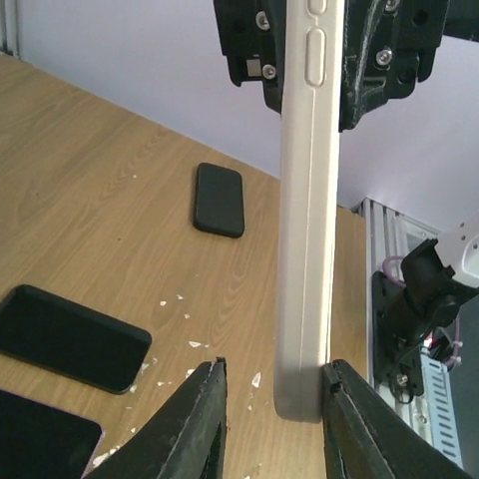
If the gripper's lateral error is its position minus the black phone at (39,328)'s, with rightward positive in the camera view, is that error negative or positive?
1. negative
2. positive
2.
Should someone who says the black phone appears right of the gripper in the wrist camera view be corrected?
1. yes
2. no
1.
